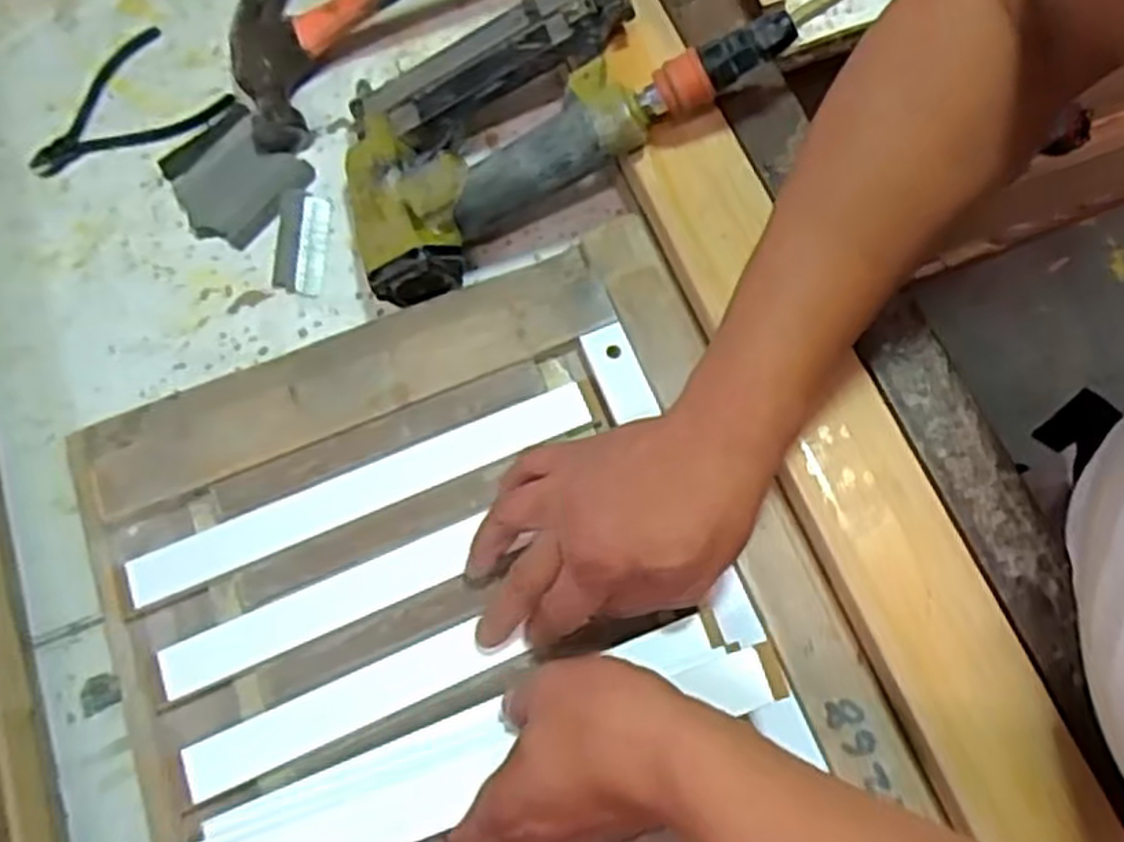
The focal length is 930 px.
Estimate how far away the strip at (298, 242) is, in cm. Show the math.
Opposite edges: (311, 187), (296, 295)
Real size across the view ≈ 6.4 cm
Apparent size = √((311 - 296)² + (295 - 187)²) = 109 px
Depth = focal length × real size / apparent size = 930 × 6.4 / 109 = 54.6 cm
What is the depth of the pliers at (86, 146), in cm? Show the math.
Opposite edges: (162, 31), (35, 173)
Real size across the view ≈ 11.8 cm
Apparent size = √((162 - 35)² + (173 - 31)²) = 191 px
Depth = focal length × real size / apparent size = 930 × 11.8 / 191 = 57.5 cm
